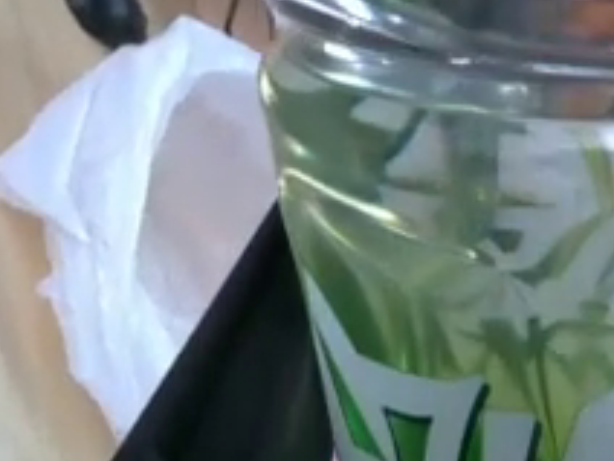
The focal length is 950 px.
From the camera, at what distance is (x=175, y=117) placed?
0.610 meters

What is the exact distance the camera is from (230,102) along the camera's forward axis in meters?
0.614

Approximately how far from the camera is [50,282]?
456 mm

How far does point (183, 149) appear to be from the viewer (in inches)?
25.23

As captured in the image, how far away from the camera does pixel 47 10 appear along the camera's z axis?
0.654 metres

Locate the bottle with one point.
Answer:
[580, 372]

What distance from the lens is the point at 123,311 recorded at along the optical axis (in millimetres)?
486
